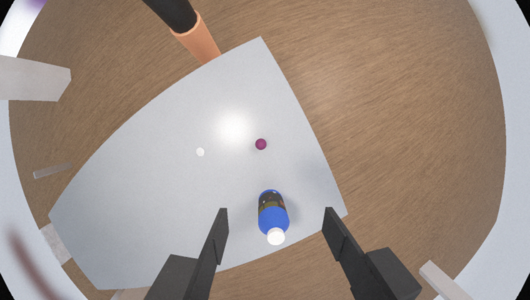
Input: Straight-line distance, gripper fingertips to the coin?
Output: 36.0cm.
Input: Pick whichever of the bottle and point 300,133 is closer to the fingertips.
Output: The bottle.
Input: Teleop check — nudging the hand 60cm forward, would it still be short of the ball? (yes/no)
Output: No.
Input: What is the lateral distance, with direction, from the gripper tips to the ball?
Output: Left by 1.3cm.
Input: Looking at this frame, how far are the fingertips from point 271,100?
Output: 34.8cm.
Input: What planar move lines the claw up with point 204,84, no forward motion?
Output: Left by 15.2cm, up by 14.9cm.
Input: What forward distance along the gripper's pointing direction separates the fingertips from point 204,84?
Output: 33.2cm.
